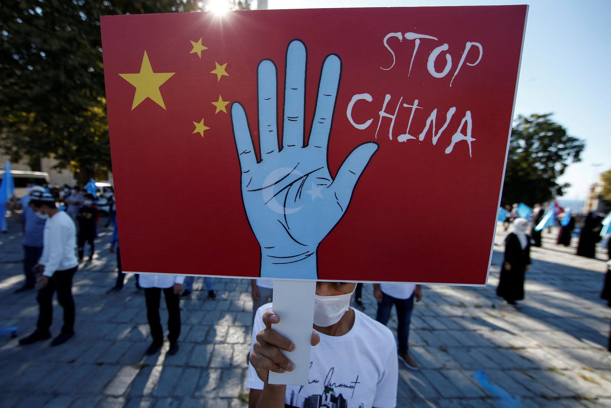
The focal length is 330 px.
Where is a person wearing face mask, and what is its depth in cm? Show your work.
Location: (54, 270)
Edge pixels: (52, 196), (54, 345)
Span in the image = sqrt((54 - 52)^2 + (345 - 196)^2) = 149 px
Physical span ≈ 172.6 cm
Depth = focal length * physical span / span in the image = 330 * 172.6 / 149 = 382.3 cm
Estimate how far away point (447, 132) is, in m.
1.235
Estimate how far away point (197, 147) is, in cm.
125.5
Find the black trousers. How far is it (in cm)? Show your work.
Location: (62, 298)
Edge pixels: (47, 331), (63, 270)
Span in the image = sqrt((63 - 47)^2 + (331 - 270)^2) = 63 px
Physical span ≈ 72.9 cm
Depth = focal length * physical span / span in the image = 330 * 72.9 / 63 = 381.9 cm
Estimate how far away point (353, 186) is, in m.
1.259
